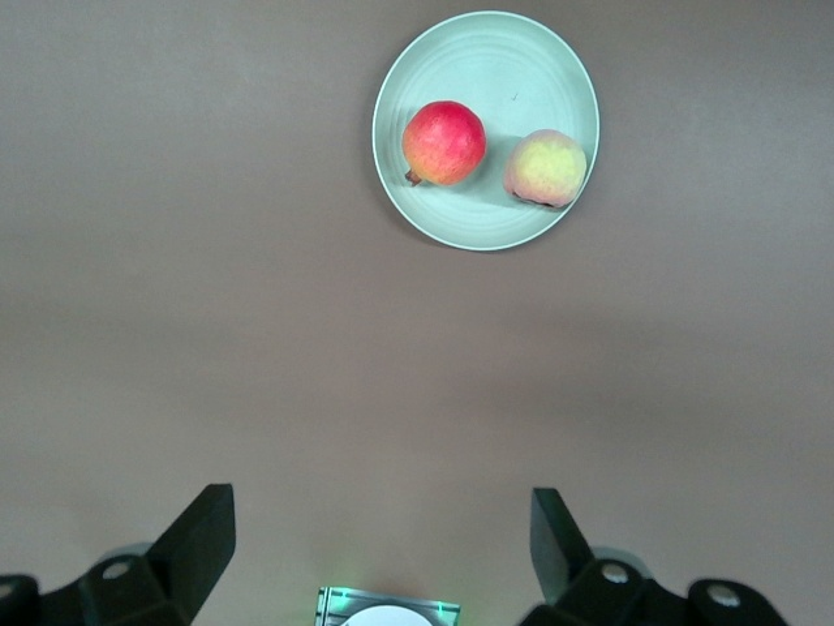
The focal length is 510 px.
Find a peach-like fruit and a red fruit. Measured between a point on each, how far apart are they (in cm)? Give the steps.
Peach-like fruit: at (545, 170), depth ~ 45.6 cm
Red fruit: at (445, 142), depth ~ 45.5 cm
Gap across the image ~ 9.4 cm
Depth gap = 45.6 - 45.5 = 0.1 cm
Straight-line distance = sqrt(gap across the image**2 + depth gap**2) = sqrt(9.4**2 + 0.1**2) = 9.4 cm
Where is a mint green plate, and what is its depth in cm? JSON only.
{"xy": [497, 58], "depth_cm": 49.6}
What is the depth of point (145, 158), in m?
0.534
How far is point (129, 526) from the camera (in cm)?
66.1
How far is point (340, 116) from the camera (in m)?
0.521
